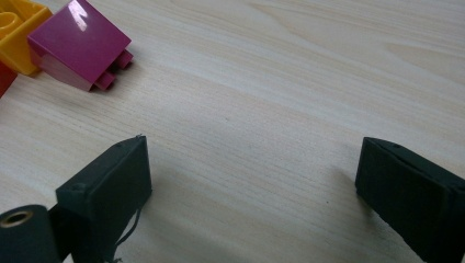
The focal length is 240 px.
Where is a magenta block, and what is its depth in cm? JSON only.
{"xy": [78, 43], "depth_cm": 10.8}
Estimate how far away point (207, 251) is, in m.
0.090
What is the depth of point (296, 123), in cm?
11.7
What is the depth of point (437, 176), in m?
0.062
